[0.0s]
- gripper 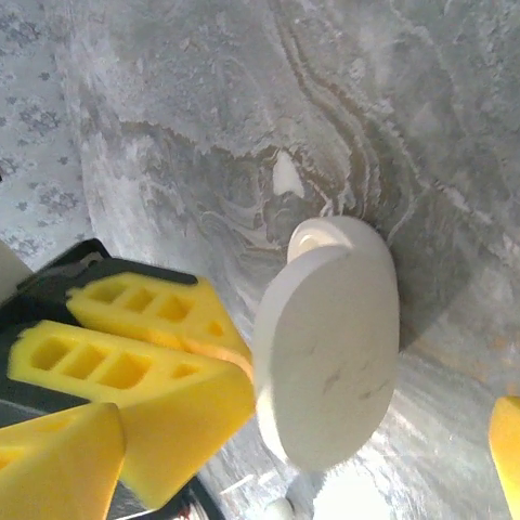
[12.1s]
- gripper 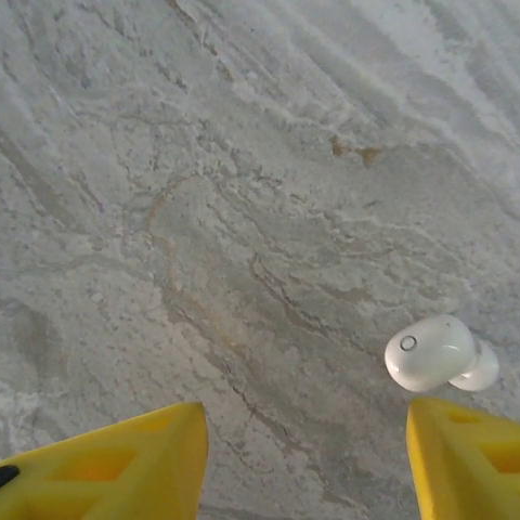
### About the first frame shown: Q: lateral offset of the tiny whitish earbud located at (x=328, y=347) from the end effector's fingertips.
Right: 0.5 centimetres

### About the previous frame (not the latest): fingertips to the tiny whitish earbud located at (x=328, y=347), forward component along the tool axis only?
About 1.0 centimetres

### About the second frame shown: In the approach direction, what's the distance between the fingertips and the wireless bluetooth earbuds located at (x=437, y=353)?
About 1.4 centimetres

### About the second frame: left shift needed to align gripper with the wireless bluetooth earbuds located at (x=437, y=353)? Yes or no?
No

